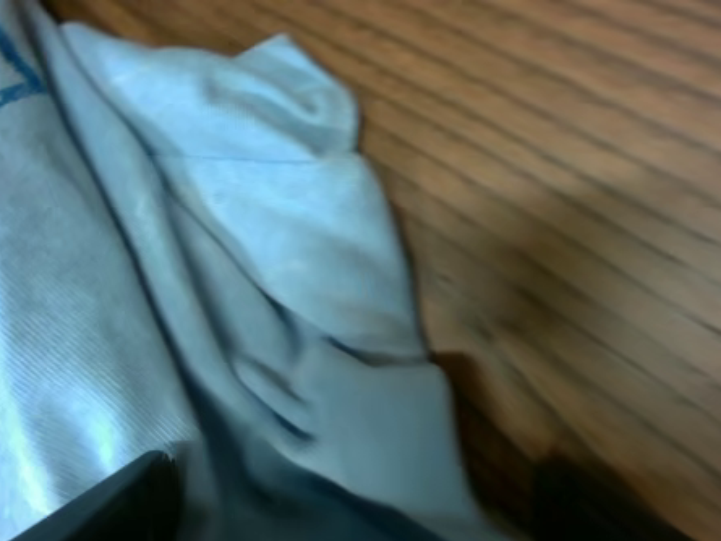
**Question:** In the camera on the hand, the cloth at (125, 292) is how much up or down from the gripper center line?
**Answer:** Up: 2.6 centimetres.

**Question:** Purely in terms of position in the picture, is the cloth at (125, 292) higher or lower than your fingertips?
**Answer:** Higher.

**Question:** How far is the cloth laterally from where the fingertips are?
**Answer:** Left: 4.6 centimetres.

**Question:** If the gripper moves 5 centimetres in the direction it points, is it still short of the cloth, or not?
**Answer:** No.

